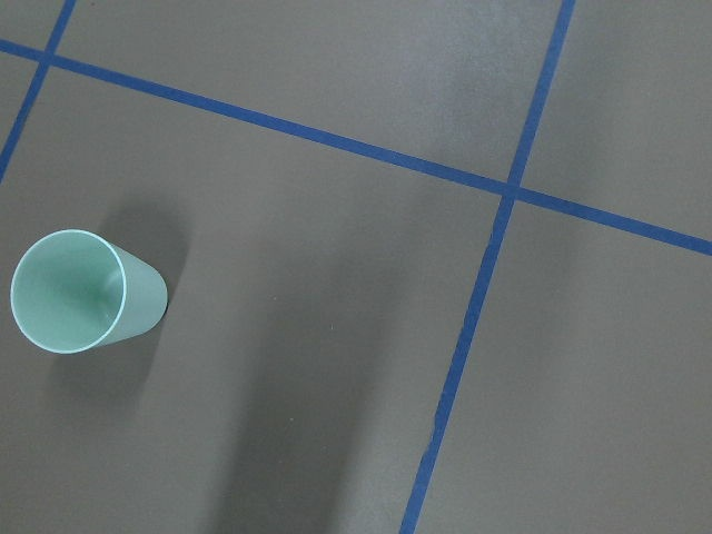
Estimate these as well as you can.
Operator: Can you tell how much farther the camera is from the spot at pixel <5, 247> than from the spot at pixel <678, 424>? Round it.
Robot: It's 2in farther away.
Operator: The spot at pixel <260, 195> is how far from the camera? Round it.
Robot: The camera is 16in from the spot at pixel <260, 195>.
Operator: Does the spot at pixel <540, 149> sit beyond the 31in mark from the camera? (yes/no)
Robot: no
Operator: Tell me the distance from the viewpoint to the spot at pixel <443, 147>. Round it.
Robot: It's about 16in away.
